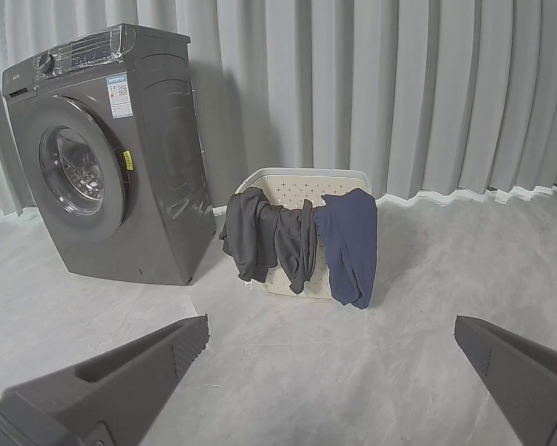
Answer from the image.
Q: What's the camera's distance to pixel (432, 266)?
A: About 88.2 cm
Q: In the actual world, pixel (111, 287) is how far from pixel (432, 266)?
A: About 122.1 cm
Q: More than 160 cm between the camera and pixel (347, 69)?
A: No
